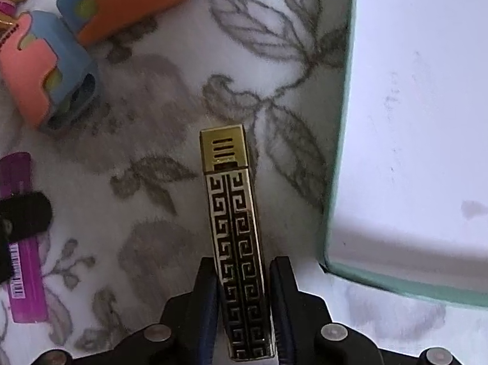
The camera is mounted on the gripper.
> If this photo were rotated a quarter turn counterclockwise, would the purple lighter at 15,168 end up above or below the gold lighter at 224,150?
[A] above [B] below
[B] below
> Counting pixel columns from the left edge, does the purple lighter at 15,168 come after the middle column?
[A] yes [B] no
[B] no
